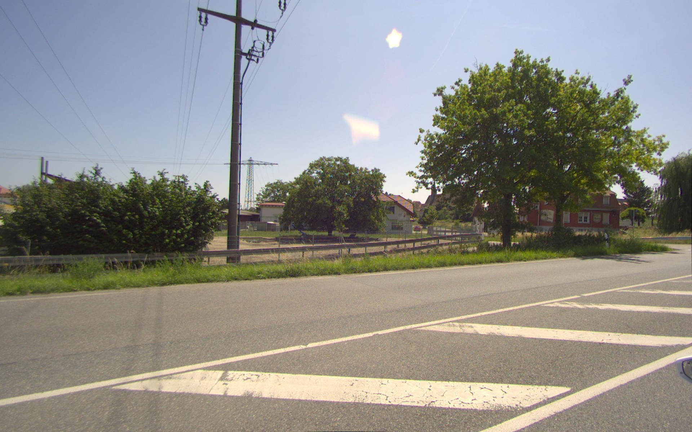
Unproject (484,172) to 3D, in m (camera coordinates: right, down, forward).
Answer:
(8.09, -2.60, 21.04)

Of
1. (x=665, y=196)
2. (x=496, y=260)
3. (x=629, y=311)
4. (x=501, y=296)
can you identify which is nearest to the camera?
(x=629, y=311)

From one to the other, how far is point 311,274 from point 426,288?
3.17 m

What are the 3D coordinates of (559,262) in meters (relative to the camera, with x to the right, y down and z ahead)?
(8.03, 1.60, 13.52)

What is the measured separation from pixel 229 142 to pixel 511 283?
601 inches

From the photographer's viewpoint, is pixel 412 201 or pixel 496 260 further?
pixel 412 201

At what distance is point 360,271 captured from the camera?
10362 millimetres

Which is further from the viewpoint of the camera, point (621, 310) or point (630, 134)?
point (630, 134)

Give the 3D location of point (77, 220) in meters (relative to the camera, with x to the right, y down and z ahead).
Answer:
(-11.59, 0.07, 15.15)

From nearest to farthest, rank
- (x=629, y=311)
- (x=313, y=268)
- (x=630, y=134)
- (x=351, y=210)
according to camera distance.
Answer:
(x=629, y=311) < (x=313, y=268) < (x=630, y=134) < (x=351, y=210)

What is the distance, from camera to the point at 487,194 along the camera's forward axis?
24.6m

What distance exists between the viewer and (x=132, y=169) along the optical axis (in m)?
15.2

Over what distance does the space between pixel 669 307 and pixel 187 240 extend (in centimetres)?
1649

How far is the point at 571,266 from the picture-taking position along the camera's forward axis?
12313 mm

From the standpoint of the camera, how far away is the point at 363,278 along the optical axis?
30.0 ft

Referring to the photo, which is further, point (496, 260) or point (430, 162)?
point (430, 162)

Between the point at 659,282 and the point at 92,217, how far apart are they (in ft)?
60.9

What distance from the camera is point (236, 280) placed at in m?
8.47

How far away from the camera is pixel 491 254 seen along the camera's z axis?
46.6 feet

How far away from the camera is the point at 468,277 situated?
9794 millimetres

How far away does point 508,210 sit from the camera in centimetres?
2181

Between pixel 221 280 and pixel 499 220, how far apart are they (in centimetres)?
2008

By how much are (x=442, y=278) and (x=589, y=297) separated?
324 centimetres
